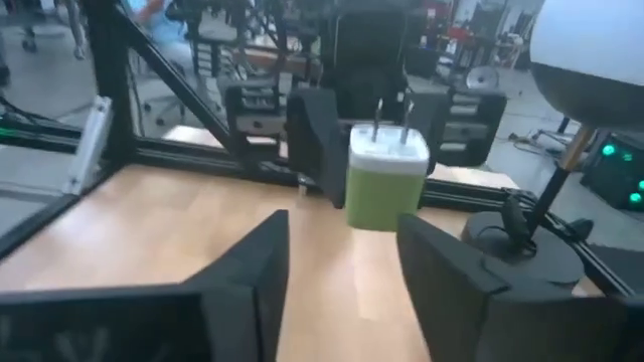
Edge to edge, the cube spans 0.033 meters.
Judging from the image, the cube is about 0.049 meters long.
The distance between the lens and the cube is 0.139 meters.
